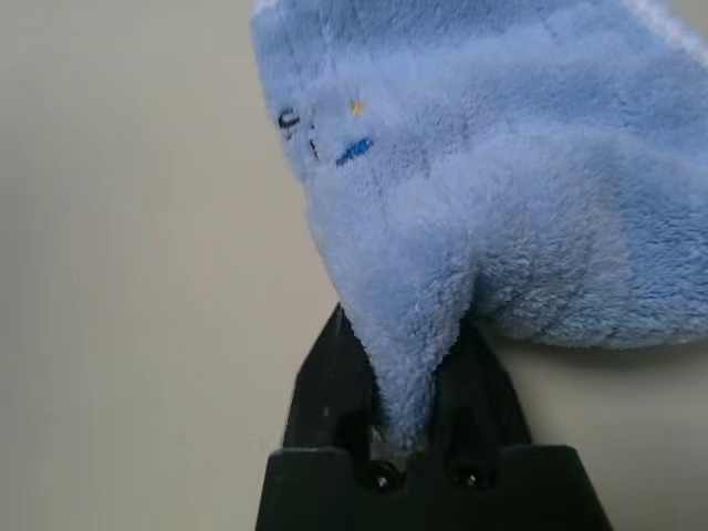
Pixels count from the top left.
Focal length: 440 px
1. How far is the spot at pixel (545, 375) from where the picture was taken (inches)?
Roughly 4.4 inches.
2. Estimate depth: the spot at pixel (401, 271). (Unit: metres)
About 0.095 metres from the camera.
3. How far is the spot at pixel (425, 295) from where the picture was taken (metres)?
That's 0.092 metres.
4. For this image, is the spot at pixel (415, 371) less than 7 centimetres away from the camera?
No.
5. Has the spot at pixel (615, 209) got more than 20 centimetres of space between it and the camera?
No.
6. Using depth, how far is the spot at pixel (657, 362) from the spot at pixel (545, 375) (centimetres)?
They're about 2.7 centimetres apart.
